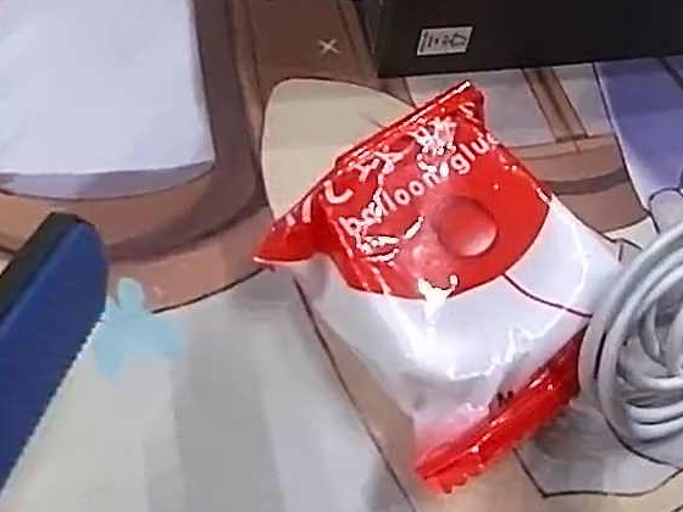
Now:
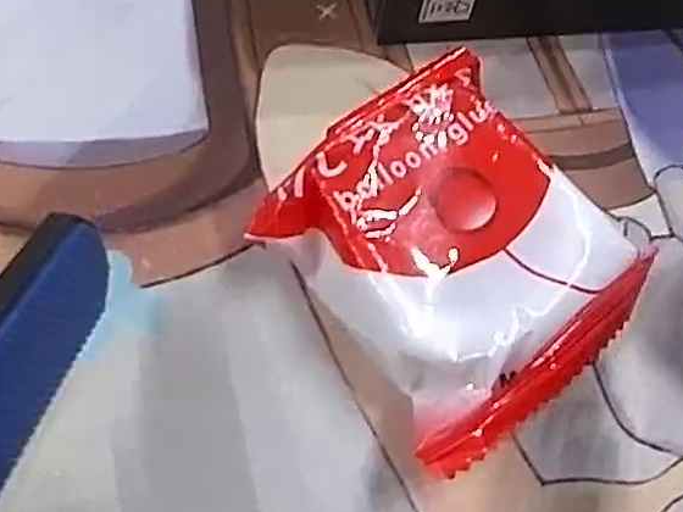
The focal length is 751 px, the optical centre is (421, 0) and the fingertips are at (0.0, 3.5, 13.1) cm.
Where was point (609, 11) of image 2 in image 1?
[601, 40]
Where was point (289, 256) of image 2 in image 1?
[296, 280]
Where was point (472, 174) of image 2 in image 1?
[473, 202]
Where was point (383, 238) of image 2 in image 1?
[387, 262]
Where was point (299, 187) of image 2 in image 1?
[307, 213]
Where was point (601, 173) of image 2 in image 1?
[597, 198]
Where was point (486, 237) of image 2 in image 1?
[485, 262]
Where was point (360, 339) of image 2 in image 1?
[364, 360]
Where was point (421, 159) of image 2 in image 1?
[424, 187]
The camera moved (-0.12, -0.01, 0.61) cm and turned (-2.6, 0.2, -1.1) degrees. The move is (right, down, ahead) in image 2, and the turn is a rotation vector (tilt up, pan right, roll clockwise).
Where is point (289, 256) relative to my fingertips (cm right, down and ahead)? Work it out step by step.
Same point in image 1: (296, 280)
Lens distortion: too large to triangulate
Depth ≈ 13.1 cm
Right of the camera ≈ -2.4 cm
Down from the camera ≈ 4.7 cm
From the fingertips = (right, down, depth) − fingertips = (-2.4, 4.7, 13.1) − (0.0, 3.5, 13.1) = (-2.4, 1.2, 0.0) cm
Between the fingers? maybe
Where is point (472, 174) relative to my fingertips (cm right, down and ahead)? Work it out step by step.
Same point in image 1: (473, 202)
Lens distortion: too large to triangulate
Depth ≈ 13.1 cm
Right of the camera = (x − centre x) × depth ÷ focal length = (472 − 421) × 13.1 ÷ 751 = 0.9 cm
Down from the camera = (y − centre y) × depth ÷ focal length = (174 − 0) × 13.1 ÷ 751 = 3.0 cm
From the fingertips = (right, down, depth) − fingertips = (0.9, 3.0, 13.1) − (0.0, 3.5, 13.1) = (0.9, -0.5, 0.0) cm
Between the fingers? yes
